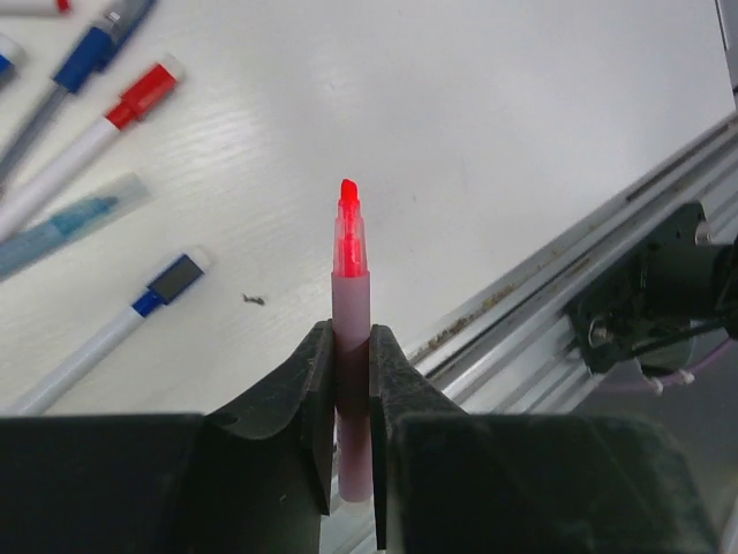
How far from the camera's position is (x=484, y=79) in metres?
0.301

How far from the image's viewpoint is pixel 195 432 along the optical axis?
0.034 m

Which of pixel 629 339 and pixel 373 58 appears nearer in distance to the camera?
pixel 373 58

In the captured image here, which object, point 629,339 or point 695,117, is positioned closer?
point 629,339

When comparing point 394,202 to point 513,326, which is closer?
point 394,202

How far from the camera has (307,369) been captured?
0.101 metres

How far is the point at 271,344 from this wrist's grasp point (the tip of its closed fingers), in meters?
0.102

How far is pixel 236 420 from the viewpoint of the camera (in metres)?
0.070

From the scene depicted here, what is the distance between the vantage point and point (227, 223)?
225 millimetres

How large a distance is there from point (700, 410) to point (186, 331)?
0.501 meters

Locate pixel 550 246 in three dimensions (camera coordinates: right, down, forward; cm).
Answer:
(13.7, -2.8, 34.5)

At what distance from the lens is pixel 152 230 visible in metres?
0.209

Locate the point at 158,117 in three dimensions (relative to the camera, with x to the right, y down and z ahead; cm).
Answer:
(-9.9, -7.7, 20.8)

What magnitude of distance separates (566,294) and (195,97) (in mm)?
293

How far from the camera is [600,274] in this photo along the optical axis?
1.220 ft

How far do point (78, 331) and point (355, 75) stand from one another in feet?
0.632

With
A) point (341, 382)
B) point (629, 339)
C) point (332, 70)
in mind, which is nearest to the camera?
point (341, 382)

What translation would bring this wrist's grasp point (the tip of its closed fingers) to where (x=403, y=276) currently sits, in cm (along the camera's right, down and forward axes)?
(2.5, -2.1, 12.7)

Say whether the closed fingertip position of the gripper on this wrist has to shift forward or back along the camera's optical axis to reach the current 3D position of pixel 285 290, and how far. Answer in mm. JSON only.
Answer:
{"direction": "forward", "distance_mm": 92}

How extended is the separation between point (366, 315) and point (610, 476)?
100mm

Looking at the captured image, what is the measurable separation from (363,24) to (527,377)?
0.261 metres

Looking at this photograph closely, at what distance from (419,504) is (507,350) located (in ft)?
1.019

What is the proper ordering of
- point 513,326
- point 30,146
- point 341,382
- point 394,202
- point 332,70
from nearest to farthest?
1. point 341,382
2. point 30,146
3. point 332,70
4. point 394,202
5. point 513,326

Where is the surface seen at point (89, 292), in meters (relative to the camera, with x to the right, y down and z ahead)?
(-0.125, 0.004, 0.197)

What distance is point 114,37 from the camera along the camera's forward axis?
19.2 centimetres

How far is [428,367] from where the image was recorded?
0.294m

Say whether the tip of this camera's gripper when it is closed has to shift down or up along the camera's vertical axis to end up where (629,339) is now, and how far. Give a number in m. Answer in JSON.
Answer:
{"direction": "down", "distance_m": 0.031}
